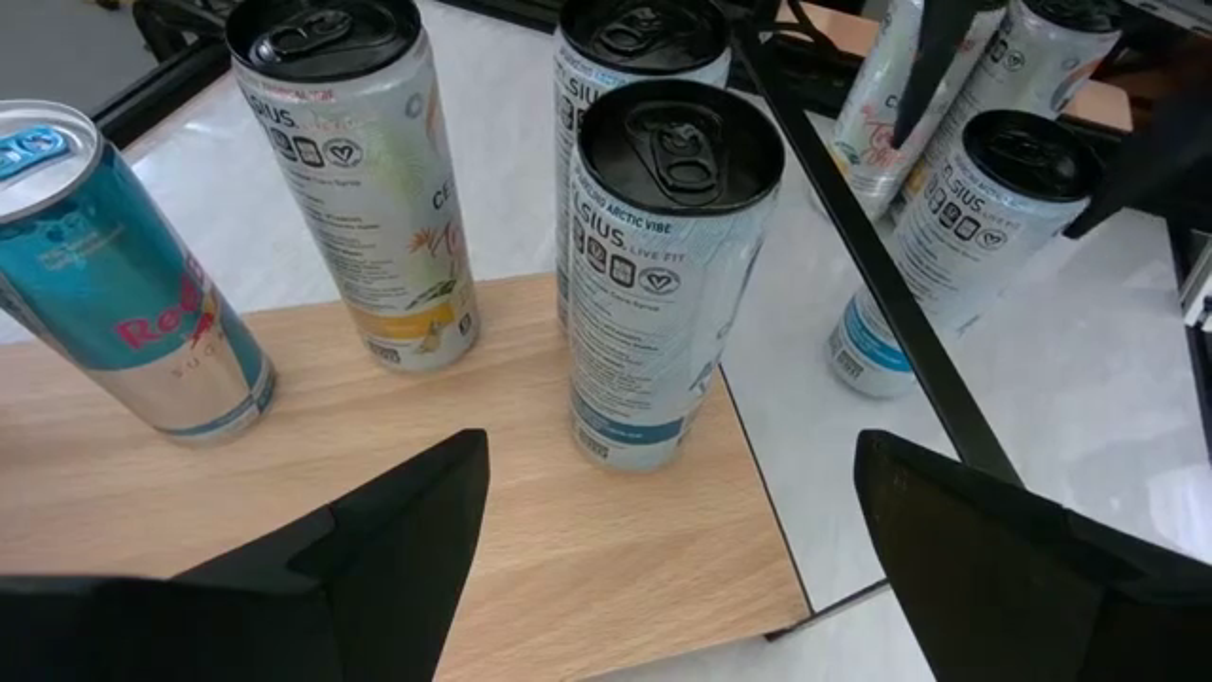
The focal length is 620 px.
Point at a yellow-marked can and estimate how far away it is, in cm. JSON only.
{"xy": [360, 171], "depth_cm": 19.0}
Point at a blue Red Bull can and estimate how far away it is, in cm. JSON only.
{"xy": [124, 285], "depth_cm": 19.0}
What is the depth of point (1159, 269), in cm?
44.4
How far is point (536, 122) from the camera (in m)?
0.476
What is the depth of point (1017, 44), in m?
0.325
